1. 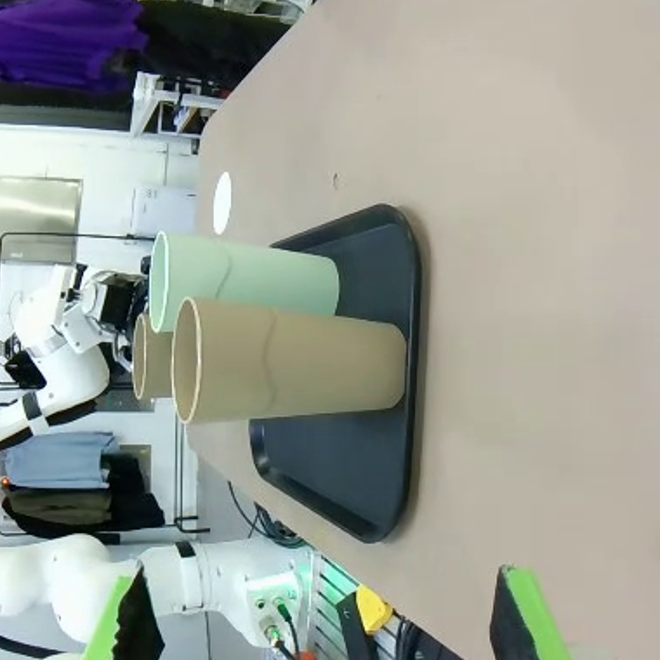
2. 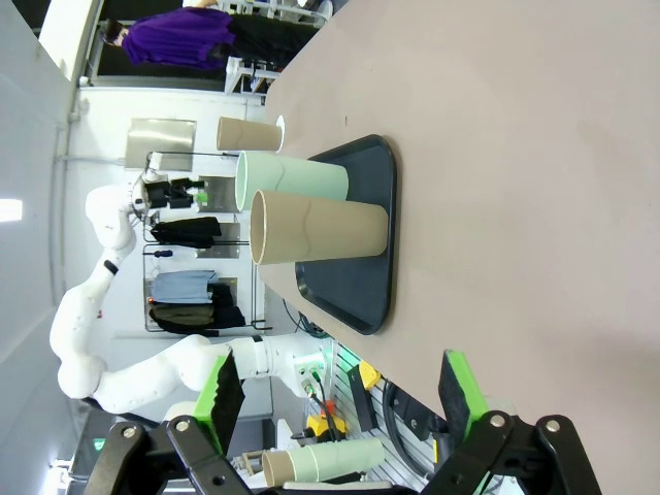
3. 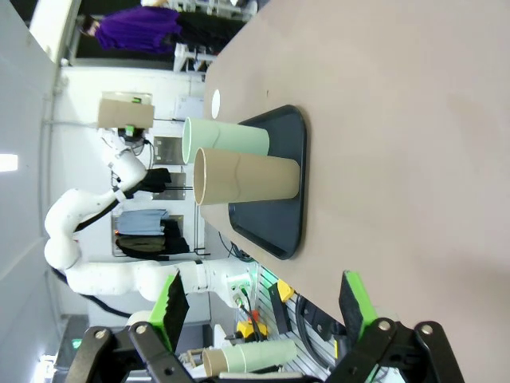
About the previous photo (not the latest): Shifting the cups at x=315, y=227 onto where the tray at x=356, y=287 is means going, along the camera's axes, 52 millimetres to the right, 75 millimetres down and 126 millimetres forward.
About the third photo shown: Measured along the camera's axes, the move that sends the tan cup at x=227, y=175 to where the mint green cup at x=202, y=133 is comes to 54 millimetres to the left, 83 millimetres up and 94 millimetres forward.
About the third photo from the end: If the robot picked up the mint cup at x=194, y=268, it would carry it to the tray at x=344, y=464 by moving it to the right in the frame.
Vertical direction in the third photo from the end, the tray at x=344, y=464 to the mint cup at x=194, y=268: up.
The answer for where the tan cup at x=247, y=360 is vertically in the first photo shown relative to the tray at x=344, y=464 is up.
